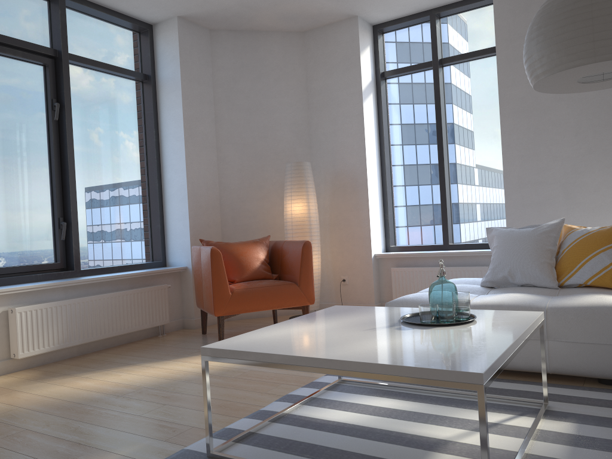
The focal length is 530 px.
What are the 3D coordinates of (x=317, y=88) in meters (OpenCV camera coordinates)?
(0.12, -1.48, 5.59)

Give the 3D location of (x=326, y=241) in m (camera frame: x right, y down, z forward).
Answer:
(0.21, 0.12, 5.59)

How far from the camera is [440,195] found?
5263mm

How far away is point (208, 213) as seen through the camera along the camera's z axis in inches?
209

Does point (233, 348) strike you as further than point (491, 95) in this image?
No

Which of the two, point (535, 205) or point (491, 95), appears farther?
point (491, 95)

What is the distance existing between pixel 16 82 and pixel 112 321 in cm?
204

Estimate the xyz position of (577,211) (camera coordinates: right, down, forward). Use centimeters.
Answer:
(221, -14, 431)

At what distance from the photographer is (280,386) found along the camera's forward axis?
302 centimetres

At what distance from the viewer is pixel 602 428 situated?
2.13 metres

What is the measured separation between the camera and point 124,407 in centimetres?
280

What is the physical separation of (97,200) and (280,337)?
127 inches

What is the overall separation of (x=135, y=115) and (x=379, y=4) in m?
2.59

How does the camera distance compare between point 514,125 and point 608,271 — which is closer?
point 608,271

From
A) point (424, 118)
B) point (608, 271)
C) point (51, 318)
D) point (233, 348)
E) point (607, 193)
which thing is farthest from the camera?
point (424, 118)

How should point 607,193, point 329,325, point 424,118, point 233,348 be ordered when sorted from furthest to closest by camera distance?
1. point 424,118
2. point 607,193
3. point 329,325
4. point 233,348

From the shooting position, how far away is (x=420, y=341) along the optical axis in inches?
76.9

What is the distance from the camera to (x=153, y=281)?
191 inches

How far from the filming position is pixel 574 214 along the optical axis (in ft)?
14.2

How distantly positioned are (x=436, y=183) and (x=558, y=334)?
286cm

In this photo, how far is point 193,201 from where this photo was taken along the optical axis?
5.12 meters

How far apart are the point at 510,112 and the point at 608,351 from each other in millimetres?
2555

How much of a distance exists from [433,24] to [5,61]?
384 cm
